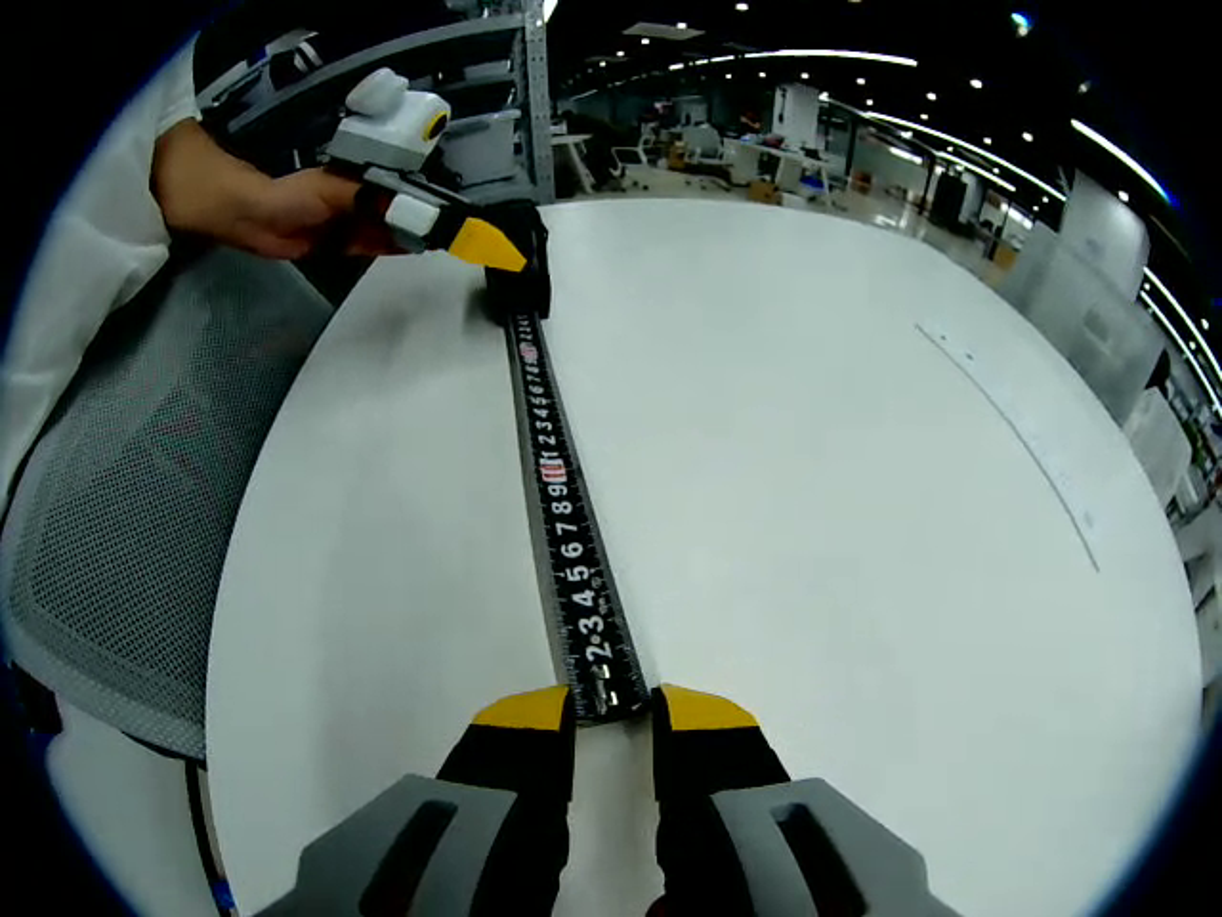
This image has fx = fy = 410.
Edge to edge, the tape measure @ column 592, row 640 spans 2.5cm.
